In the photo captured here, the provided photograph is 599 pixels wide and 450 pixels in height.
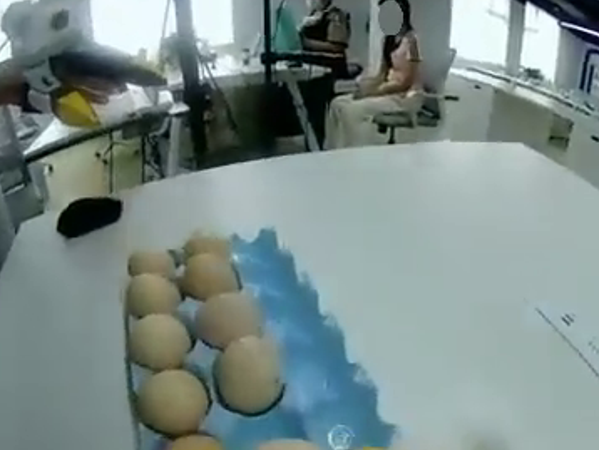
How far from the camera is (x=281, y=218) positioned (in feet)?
1.417

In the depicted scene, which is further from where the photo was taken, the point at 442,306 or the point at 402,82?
the point at 402,82

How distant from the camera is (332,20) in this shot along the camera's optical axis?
225.8 cm

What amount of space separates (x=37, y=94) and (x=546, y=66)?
7.022 m

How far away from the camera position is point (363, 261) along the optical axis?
0.356 meters

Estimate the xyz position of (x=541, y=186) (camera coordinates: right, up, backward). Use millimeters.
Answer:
(484, 100, -590)

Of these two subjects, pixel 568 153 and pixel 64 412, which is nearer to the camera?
pixel 64 412

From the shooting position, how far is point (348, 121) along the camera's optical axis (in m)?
2.018

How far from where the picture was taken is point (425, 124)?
81.03 inches

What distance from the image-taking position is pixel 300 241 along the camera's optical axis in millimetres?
388

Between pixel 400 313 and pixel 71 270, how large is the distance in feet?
1.175

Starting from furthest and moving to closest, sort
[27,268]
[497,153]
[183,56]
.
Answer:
[497,153], [183,56], [27,268]

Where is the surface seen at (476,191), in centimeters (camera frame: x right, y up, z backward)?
(28.8, 6.5, -52.9)

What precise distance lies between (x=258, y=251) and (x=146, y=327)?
148 mm

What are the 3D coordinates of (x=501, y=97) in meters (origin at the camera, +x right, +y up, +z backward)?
(1.681, 1.147, -2.505)

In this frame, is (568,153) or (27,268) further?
(568,153)

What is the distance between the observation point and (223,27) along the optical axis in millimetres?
3712

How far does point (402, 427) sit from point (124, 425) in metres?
0.186

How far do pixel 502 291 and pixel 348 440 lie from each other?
245 mm

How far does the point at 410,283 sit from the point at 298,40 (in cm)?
160.3

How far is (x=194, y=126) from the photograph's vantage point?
729mm

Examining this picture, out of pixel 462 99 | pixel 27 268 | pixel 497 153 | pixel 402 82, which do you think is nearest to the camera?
pixel 27 268

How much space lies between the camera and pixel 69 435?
17.8cm
